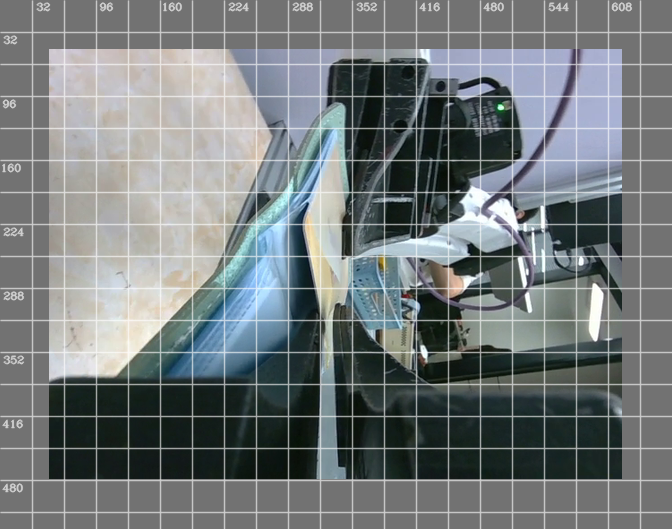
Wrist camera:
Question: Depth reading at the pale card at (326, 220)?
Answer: 0.141 m.

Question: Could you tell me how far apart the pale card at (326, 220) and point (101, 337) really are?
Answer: 0.223 m.

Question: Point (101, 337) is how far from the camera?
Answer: 0.274 m.

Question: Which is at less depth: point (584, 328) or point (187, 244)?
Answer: Point (187, 244).

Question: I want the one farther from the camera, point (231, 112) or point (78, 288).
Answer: Point (231, 112).

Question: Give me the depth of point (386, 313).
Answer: 0.897 m.

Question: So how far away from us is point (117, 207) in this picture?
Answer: 0.312 m.

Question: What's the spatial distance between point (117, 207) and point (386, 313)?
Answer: 0.675 m.

